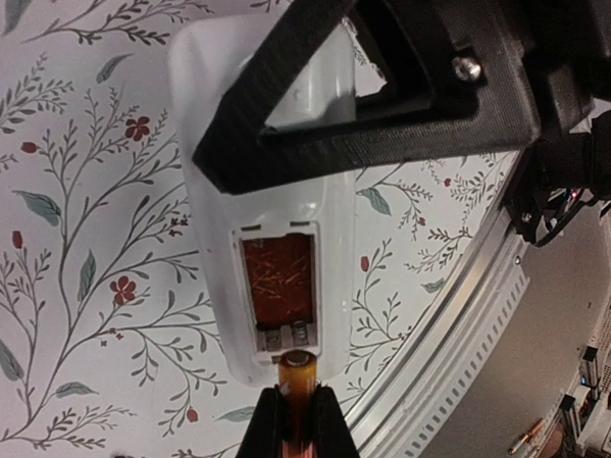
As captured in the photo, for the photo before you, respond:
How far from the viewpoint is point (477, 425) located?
33.4 centimetres

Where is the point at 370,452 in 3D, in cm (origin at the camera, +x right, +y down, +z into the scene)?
(5.9, 19.7, 26.0)

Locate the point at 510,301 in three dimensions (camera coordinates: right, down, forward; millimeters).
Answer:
(224, 79, 331)

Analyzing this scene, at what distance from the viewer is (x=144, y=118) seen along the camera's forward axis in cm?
16.8

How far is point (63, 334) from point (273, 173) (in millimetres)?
164

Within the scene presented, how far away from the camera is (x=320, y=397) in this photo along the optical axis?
84 millimetres

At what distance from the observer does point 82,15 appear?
0.143 meters

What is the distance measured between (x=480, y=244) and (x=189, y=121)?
29.3 cm

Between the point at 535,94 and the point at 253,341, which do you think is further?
the point at 253,341

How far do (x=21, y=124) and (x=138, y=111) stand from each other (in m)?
0.068

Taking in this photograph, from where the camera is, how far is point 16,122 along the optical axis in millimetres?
135

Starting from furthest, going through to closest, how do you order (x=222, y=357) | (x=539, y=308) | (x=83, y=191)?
(x=539, y=308)
(x=222, y=357)
(x=83, y=191)

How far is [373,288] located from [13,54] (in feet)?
0.907

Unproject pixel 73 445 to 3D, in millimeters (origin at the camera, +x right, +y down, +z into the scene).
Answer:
(-145, 138, 156)

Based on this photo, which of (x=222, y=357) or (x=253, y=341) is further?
(x=222, y=357)

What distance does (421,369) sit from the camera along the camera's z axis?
0.275m

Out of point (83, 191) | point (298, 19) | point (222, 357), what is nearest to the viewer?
point (298, 19)

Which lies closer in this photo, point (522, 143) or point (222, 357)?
point (522, 143)

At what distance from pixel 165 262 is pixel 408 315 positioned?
0.605 ft

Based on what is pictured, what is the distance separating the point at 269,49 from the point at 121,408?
0.208m

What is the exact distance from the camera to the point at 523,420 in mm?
401

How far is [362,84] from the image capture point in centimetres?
22.7

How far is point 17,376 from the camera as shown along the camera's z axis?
141 millimetres
